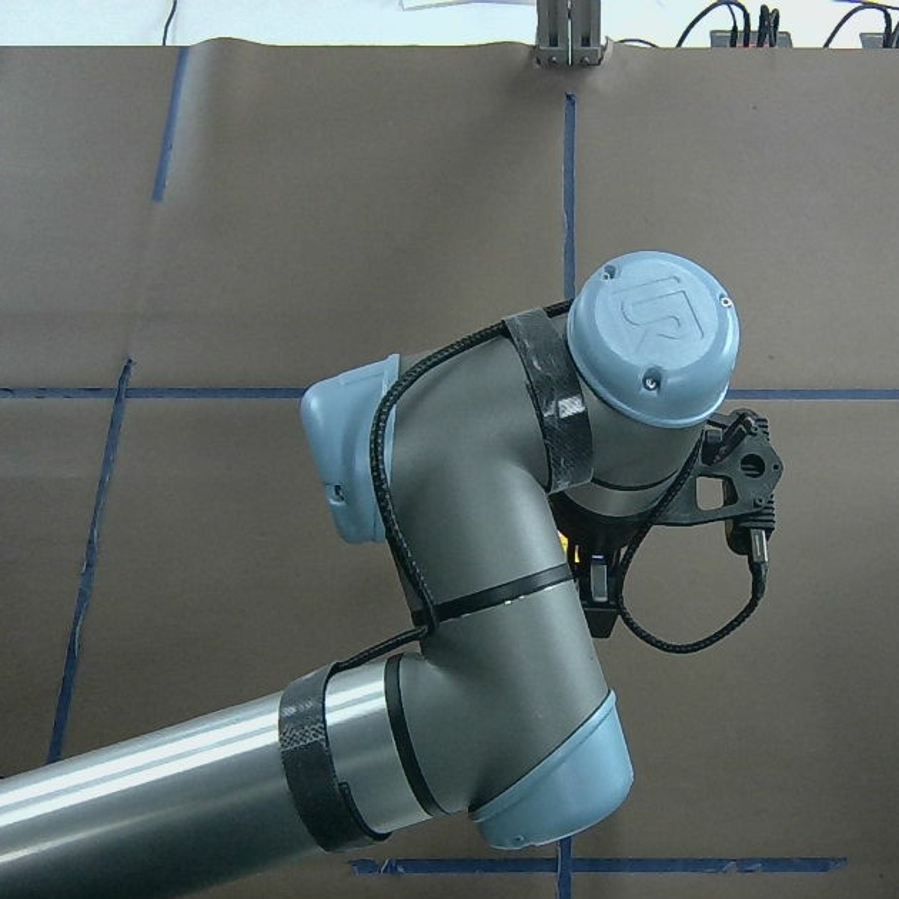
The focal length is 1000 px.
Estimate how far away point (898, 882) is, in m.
0.756
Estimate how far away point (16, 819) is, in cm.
42.7
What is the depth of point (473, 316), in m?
0.930
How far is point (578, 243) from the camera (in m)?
0.954
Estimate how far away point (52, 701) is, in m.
0.796
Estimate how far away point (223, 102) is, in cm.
100.5
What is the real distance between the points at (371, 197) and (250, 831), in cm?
71.1
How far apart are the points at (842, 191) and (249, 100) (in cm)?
60.3
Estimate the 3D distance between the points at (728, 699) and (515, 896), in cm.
22.2
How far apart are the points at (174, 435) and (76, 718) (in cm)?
25.3
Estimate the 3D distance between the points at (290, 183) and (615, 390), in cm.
68.7
